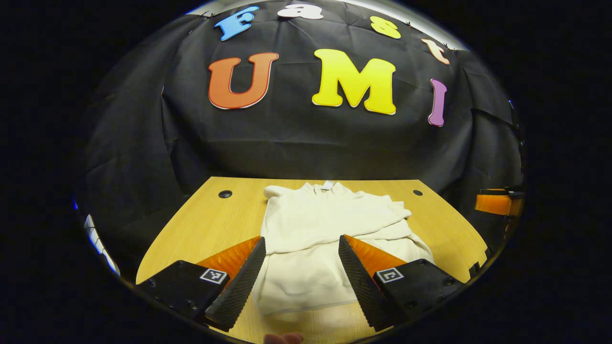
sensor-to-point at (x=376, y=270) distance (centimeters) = 7.5
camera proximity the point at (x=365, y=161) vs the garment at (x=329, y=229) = garment at (x=329, y=229)
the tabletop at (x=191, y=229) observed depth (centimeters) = 30.6
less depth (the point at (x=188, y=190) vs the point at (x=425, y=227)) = point at (x=425, y=227)
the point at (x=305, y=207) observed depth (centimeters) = 41.5
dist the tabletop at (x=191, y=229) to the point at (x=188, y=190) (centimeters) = 45.5
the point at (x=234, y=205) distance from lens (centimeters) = 44.1
